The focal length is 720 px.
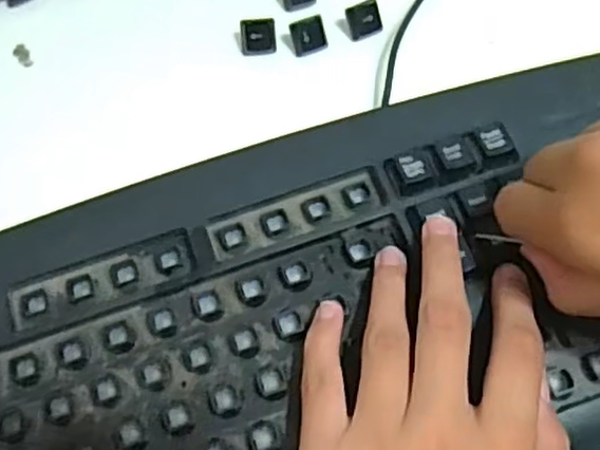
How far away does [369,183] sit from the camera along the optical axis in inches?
12.41

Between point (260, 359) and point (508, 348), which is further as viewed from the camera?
point (260, 359)

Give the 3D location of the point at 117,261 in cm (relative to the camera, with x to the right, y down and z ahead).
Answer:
(-7.7, 1.5, 30.4)

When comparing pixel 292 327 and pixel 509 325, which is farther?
pixel 292 327

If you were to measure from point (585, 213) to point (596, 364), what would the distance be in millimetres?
88

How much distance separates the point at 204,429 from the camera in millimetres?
282

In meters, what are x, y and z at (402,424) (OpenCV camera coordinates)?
(0.034, 0.067, 0.248)

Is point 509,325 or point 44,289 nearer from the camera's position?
point 509,325

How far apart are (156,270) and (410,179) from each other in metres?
0.114

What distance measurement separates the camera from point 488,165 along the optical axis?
1.022ft

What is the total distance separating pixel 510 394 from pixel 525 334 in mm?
22

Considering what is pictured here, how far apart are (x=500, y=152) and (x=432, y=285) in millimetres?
77

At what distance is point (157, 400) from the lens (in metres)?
0.286

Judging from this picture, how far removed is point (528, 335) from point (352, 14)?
0.182 metres

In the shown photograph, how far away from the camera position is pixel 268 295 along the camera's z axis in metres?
0.300

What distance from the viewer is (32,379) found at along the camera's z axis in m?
0.287

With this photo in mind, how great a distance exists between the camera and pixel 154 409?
285mm

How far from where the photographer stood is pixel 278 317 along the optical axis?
29.7 cm

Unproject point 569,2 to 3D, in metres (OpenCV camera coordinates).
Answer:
(0.142, -0.117, 0.376)

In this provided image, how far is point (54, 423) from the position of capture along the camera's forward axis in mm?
281

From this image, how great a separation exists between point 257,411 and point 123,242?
90mm
